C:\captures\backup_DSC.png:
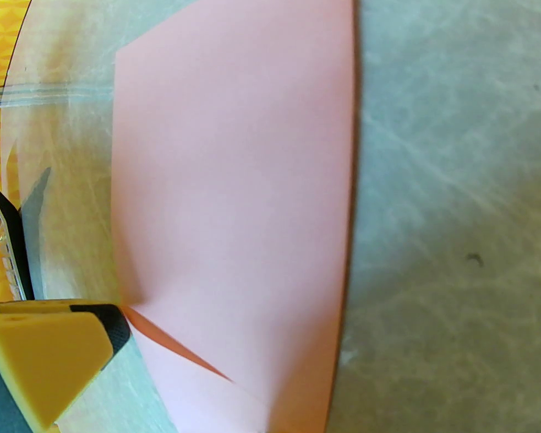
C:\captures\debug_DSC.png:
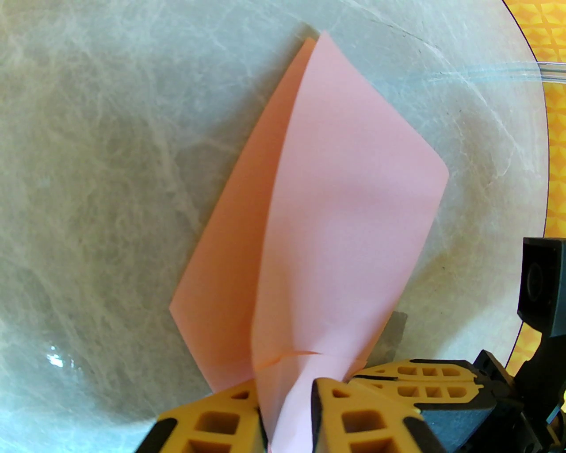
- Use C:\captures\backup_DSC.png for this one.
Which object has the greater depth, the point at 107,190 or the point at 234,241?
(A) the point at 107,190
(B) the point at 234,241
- A
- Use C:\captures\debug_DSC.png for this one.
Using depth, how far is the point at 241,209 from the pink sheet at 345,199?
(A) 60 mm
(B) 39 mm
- B
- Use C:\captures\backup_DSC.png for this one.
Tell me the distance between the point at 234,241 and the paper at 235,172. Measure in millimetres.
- 16 mm
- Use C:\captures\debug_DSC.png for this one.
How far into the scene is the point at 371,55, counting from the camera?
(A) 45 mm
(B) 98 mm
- B
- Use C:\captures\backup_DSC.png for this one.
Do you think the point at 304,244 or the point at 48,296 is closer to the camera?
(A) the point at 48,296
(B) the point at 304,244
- B
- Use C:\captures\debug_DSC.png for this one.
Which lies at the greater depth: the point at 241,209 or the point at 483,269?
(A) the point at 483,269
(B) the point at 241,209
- A
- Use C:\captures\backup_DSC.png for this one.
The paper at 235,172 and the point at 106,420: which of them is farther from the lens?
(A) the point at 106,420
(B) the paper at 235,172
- A
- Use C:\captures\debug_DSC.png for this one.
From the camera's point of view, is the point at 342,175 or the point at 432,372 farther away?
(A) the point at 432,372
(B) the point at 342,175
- A
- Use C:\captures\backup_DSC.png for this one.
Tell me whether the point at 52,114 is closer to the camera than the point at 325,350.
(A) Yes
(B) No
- B
